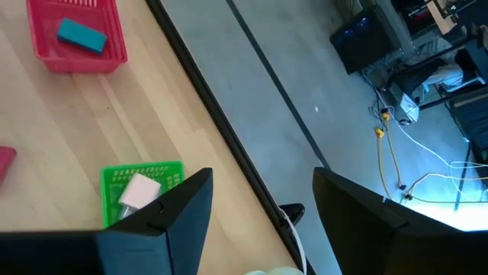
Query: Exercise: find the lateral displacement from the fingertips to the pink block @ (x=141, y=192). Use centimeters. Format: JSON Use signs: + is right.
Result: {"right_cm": -15.1}
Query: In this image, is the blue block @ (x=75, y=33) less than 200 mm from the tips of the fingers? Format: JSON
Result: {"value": false}
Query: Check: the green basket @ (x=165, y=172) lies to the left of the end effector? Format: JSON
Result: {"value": true}
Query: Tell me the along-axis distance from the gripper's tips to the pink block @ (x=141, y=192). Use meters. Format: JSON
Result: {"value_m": 0.196}
